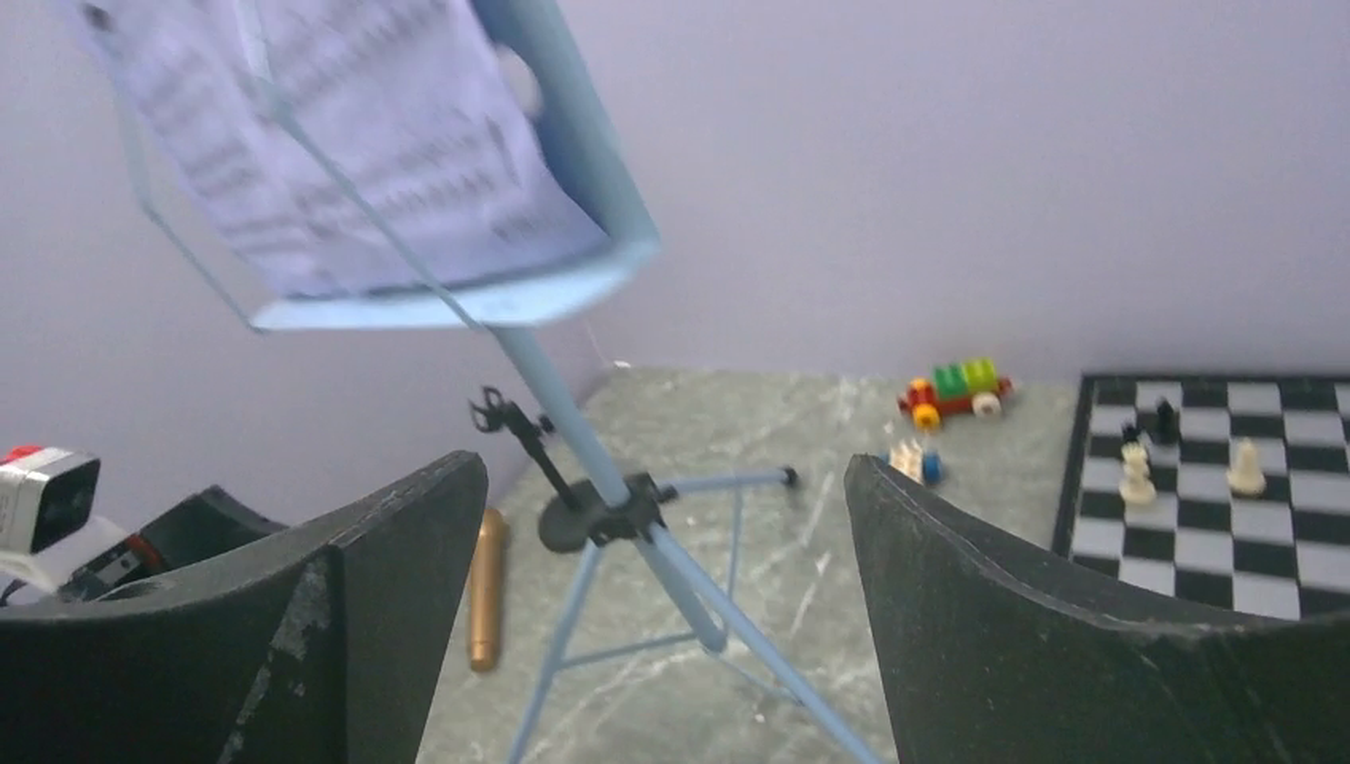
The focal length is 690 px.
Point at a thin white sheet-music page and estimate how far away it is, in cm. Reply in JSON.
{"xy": [386, 72], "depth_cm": 23.7}
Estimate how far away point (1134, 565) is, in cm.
54.2
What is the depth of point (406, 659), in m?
0.109
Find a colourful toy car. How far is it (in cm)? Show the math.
Pixel: (968, 389)
Opposite edges: (898, 405), (1010, 382)
Apparent span = √((1010 - 898)² + (405 - 382)²) = 114 px
Real span ≈ 12.0 cm
Distance from the camera = focal length × real span / apparent span = 690 × 12.0 / 114 = 72.6 cm
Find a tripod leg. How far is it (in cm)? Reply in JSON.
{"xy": [569, 611], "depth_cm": 53.7}
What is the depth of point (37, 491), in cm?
32.7
